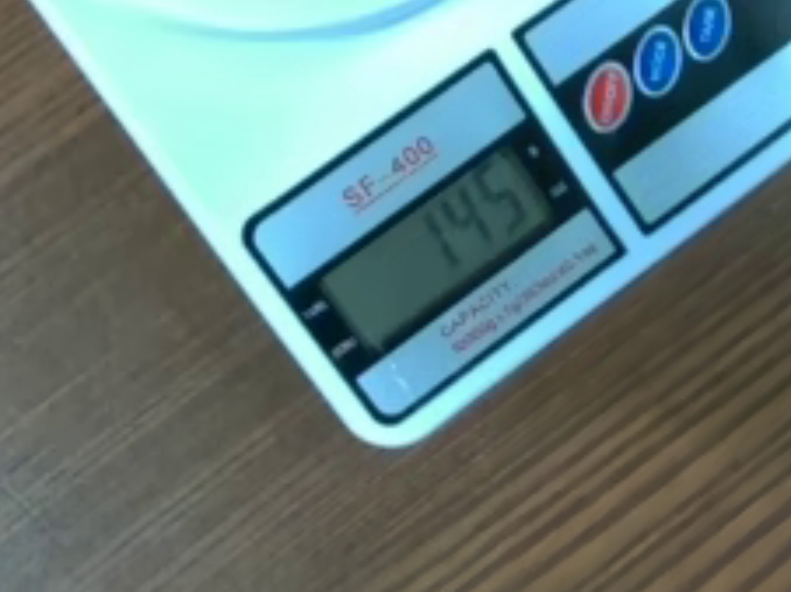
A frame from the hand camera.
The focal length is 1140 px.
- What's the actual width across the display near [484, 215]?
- I'd say 0.02 meters.
